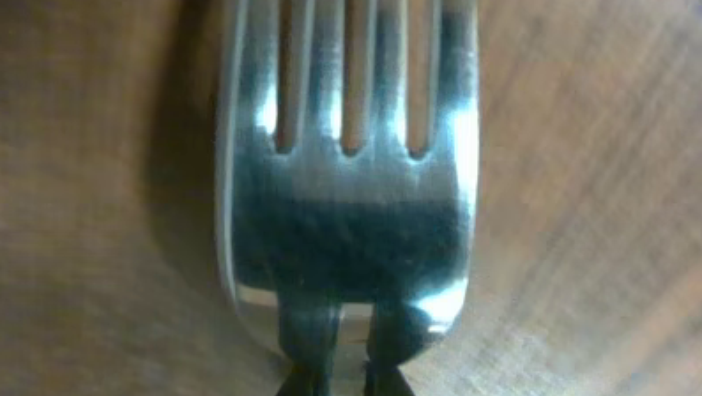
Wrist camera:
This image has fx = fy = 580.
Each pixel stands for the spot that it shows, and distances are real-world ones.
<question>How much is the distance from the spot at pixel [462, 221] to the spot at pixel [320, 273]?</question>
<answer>roughly 0.8 in</answer>
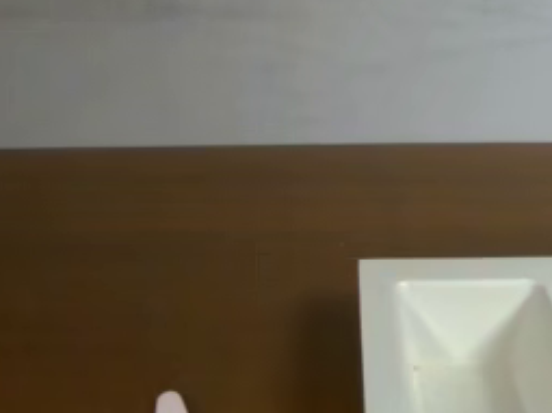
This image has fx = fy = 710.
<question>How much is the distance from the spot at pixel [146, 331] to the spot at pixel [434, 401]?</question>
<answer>roughly 6.5 in</answer>
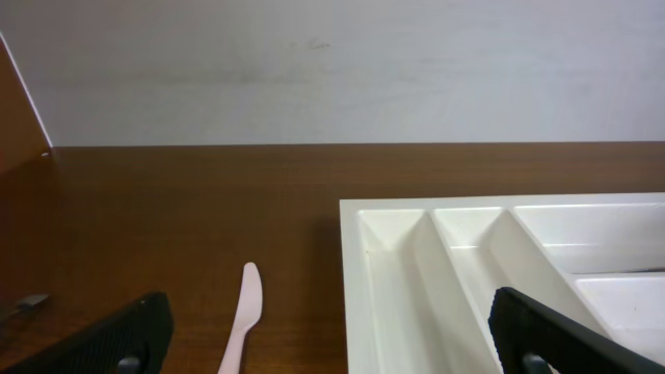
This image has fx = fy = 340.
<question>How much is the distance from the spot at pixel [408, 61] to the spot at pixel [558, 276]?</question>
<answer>roughly 15.7 in</answer>
